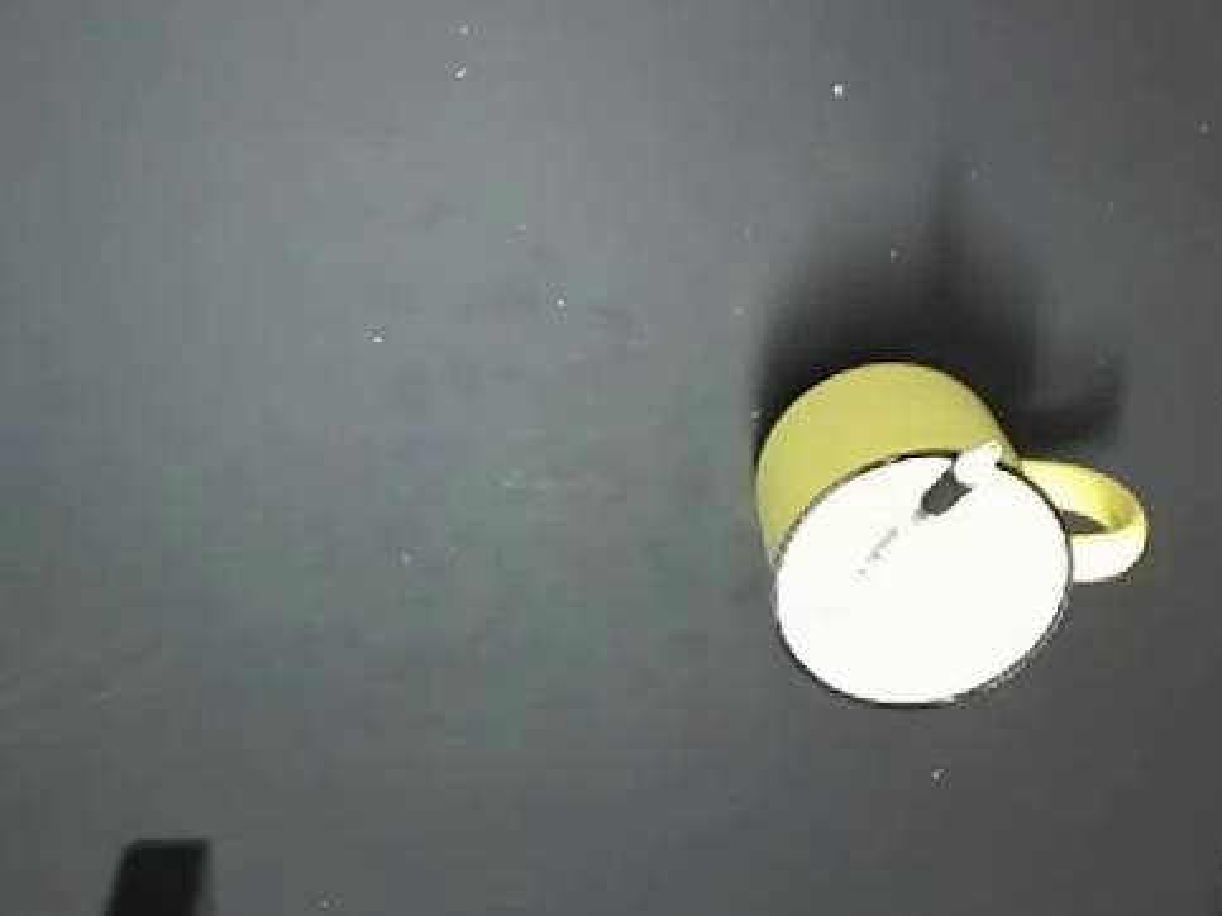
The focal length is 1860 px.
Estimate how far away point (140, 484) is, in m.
0.689
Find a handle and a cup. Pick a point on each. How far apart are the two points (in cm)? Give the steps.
Handle: pixel (1079, 489), depth ≈ 63.2 cm
Cup: pixel (932, 532), depth ≈ 58.9 cm
Offset across the image ≈ 6.5 cm
Depth offset = 63.2 − 58.9 = 4.3 cm
Straight-line distance = √(offset across the image² + depth offset²) = √(6.5² + 4.3²) = 7.8 cm
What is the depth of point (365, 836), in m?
0.777
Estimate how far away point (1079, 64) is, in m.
0.590
